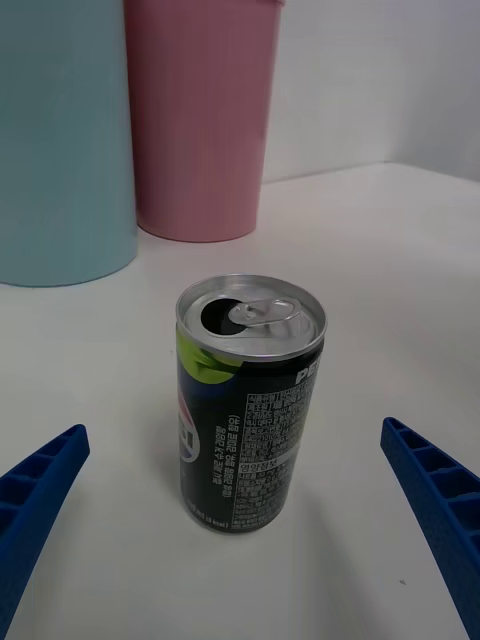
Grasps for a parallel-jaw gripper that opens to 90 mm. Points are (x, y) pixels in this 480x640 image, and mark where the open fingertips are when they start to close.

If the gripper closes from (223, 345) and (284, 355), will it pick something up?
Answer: No

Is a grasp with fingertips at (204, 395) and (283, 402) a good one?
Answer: No

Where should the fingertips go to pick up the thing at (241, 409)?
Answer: [[152, 362], [343, 378]]

